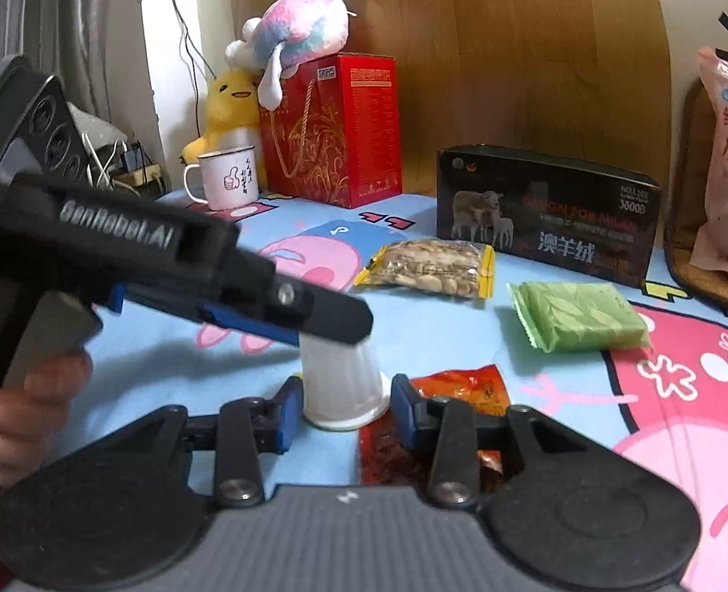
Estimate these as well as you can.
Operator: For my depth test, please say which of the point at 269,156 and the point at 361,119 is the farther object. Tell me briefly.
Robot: The point at 269,156, I'd say.
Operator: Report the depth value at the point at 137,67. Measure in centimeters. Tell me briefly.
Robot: Close to 61.9 cm.
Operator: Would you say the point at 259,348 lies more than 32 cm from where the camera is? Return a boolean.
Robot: False
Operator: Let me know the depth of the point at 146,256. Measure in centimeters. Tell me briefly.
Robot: About 6.9 cm from the camera.
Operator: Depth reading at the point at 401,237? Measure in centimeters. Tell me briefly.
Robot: 34.5 cm or so.
